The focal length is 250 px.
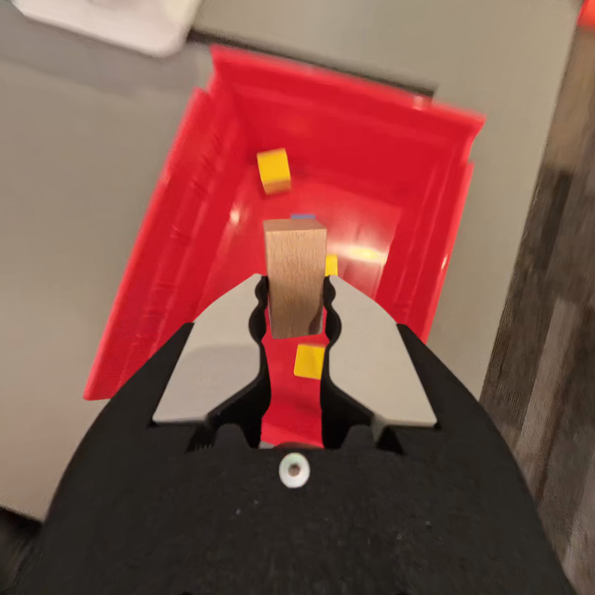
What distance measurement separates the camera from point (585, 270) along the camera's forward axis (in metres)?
0.932

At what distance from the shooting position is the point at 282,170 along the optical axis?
0.844 ft

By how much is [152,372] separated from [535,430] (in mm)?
1313

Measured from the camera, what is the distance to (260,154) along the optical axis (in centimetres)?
28.6

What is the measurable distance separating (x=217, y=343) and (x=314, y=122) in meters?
0.227

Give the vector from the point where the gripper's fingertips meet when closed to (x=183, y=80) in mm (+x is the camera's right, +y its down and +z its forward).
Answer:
(-138, -255, 161)

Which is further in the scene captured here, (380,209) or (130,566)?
(380,209)

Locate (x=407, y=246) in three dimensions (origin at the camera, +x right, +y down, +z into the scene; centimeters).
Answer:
(10.3, -4.8, 23.3)

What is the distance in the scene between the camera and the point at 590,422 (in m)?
0.898

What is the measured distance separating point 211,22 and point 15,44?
9.81 inches

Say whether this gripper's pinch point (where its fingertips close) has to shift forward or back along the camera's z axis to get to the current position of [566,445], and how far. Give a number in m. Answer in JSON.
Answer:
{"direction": "forward", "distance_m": 0.753}

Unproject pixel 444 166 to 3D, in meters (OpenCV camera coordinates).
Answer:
(0.124, -0.110, 0.211)

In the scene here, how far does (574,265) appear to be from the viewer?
36.81 inches

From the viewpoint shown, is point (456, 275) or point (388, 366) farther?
point (456, 275)

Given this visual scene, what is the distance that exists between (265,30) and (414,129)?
0.840 feet

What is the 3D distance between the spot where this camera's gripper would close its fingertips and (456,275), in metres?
0.220

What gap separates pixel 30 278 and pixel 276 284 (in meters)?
0.344

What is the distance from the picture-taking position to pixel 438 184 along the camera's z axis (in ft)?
0.692

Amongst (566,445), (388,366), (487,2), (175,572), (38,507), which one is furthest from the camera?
(566,445)

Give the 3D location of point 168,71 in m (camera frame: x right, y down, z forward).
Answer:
(-0.158, -0.277, 0.306)

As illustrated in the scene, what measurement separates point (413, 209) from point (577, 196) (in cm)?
122.2

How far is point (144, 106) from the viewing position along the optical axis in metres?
0.303

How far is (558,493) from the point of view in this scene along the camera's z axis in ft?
2.914

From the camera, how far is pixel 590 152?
95.9 centimetres

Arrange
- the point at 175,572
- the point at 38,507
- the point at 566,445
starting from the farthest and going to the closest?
the point at 566,445
the point at 38,507
the point at 175,572

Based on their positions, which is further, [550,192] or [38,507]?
[550,192]

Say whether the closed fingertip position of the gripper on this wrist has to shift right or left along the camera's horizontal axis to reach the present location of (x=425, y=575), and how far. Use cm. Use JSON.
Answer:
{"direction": "right", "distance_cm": 2.0}
